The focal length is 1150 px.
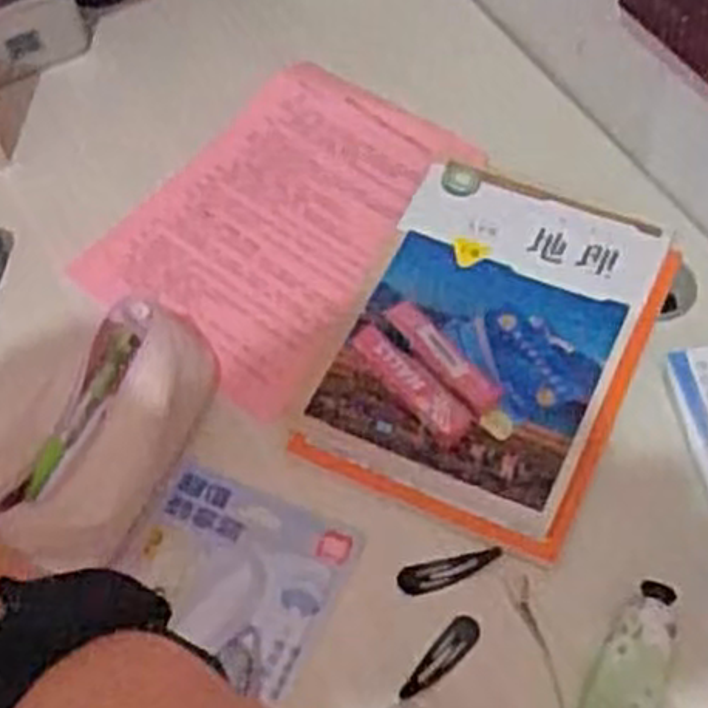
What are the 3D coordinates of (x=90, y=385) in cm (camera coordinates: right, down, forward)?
(-17.2, 2.0, 74.6)

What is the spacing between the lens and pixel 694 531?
70.4 centimetres

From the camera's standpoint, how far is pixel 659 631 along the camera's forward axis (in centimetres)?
67.2

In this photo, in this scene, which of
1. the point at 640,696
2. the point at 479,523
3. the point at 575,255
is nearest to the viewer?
the point at 640,696

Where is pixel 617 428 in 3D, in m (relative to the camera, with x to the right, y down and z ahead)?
(0.173, 0.049, 0.762)

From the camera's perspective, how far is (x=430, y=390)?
75.7cm

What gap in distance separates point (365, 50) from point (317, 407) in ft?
1.47

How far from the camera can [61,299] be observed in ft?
2.75

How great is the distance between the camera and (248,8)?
3.491 feet

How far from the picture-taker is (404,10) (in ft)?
3.49

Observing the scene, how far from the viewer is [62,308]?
0.83 metres

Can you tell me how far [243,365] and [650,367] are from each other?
27.9 cm

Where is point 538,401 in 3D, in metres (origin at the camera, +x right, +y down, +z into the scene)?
(0.122, 0.031, 0.762)

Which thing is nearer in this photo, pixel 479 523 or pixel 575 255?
pixel 479 523

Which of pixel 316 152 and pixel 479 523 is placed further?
pixel 316 152

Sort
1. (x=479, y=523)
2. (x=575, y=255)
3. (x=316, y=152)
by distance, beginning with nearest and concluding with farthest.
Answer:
(x=479, y=523) < (x=575, y=255) < (x=316, y=152)

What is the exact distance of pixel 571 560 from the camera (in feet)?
2.31

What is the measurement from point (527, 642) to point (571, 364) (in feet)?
0.62

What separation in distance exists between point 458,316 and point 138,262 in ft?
0.82

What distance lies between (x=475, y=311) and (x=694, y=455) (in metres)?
0.17

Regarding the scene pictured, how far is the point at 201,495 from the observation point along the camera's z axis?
2.443 ft

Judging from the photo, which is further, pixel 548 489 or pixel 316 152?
pixel 316 152

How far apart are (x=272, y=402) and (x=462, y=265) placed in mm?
176
